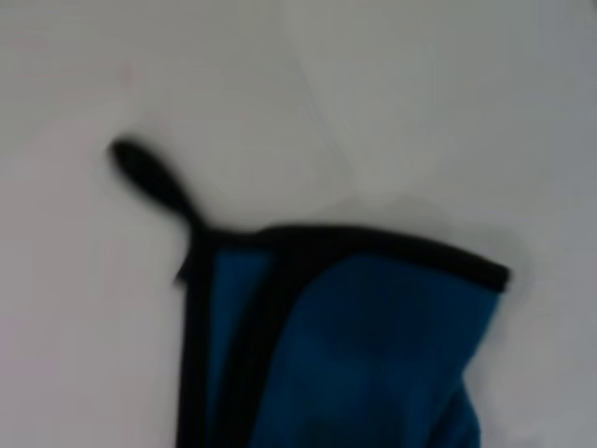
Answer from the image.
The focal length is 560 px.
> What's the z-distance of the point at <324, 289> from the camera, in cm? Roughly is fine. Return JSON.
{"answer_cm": 22}
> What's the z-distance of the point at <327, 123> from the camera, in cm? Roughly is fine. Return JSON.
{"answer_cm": 22}
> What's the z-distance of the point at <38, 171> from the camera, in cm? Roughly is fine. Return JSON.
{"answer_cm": 20}
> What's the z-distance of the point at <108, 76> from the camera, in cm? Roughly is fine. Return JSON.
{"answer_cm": 20}
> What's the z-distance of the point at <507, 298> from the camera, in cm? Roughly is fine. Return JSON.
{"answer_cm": 24}
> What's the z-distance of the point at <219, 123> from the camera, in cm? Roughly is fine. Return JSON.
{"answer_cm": 21}
